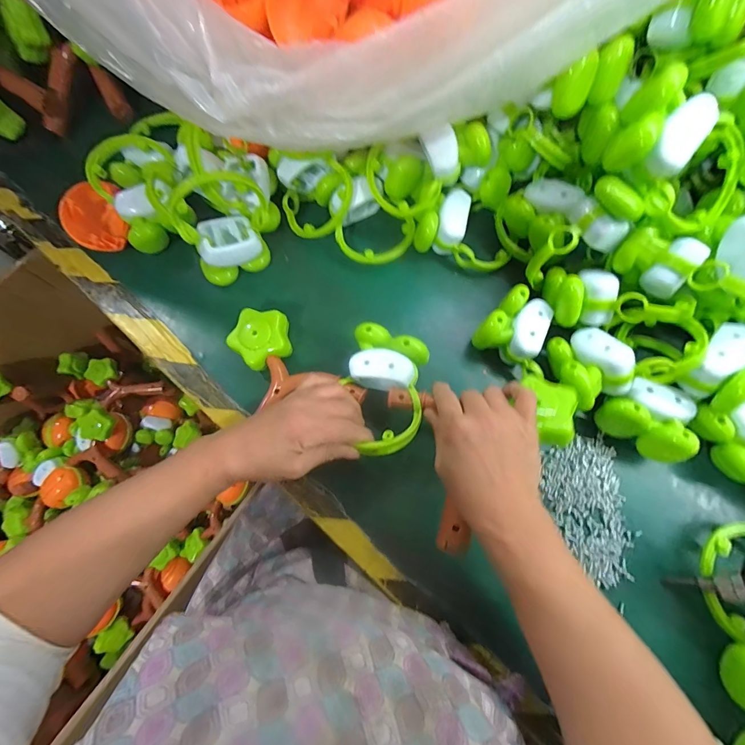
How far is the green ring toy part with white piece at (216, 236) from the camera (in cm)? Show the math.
Edge pixels: (197, 173), (259, 271)
Real size ≈ 13.4 cm
Size in the image = √((259 − 197)² + (271 − 173)²) = 116 px
Focal length ≈ 360 px
Depth = focal length × real size ÷ size in the image = 360 × 13.4 ÷ 116 = 41.6 cm
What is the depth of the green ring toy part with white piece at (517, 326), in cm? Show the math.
Edge pixels: (527, 286), (475, 348)
Real size ≈ 8.9 cm
Size in the image = √((527 − 475)² + (348 − 286)²) = 81 px
Depth = focal length × real size ÷ size in the image = 360 × 8.9 ÷ 81 = 39.6 cm
